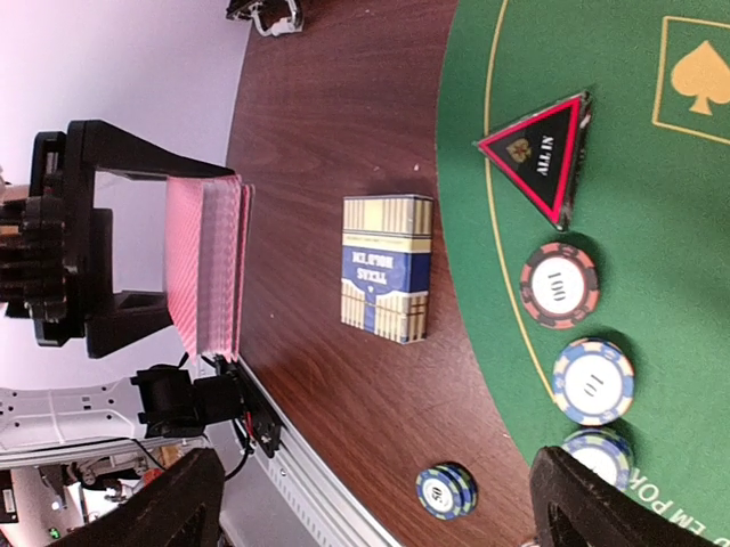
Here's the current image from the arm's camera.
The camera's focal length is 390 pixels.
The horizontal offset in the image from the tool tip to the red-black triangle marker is 7.8 centimetres to the right.
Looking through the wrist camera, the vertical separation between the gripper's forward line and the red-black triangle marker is 7.2 centimetres up.
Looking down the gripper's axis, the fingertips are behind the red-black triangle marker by 11.3 centimetres.
